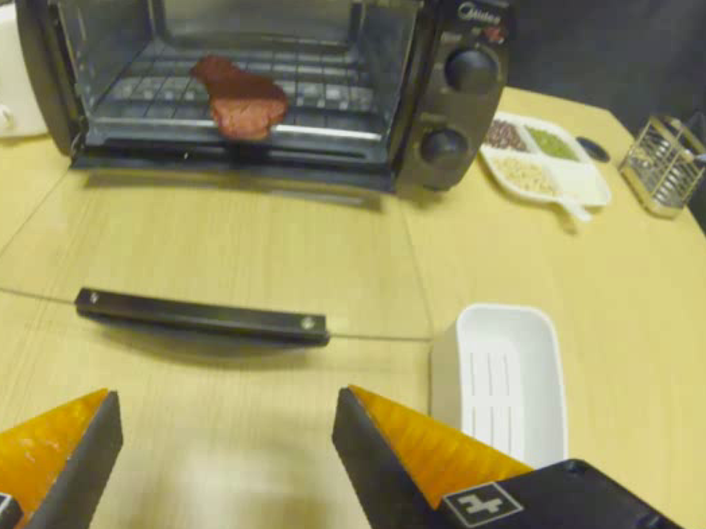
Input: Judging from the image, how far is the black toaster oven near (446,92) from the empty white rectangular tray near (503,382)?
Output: 22.4cm.
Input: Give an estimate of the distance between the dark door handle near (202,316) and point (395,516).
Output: 15.2cm.
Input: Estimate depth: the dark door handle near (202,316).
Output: 20.8cm.
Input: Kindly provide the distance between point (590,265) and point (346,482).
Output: 30.4cm.
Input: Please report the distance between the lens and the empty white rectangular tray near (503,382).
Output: 25.7cm.
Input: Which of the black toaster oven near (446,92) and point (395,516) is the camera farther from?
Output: The black toaster oven near (446,92).
